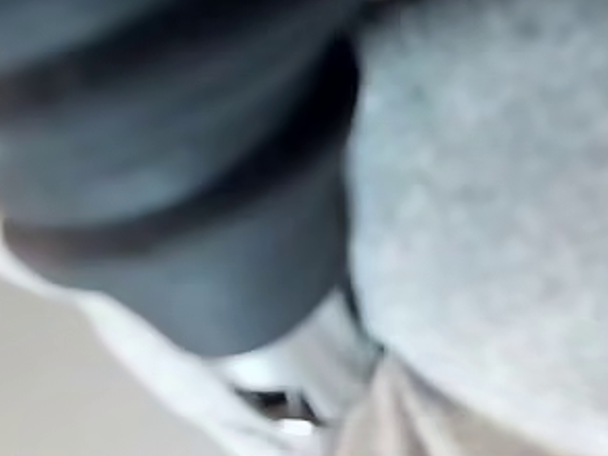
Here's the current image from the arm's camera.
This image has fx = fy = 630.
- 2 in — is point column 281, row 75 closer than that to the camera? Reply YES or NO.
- NO
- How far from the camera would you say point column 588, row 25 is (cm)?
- 7.7 cm
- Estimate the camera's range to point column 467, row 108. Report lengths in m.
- 0.080 m
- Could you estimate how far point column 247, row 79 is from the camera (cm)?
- 6.7 cm
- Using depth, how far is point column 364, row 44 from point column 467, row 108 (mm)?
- 15 mm
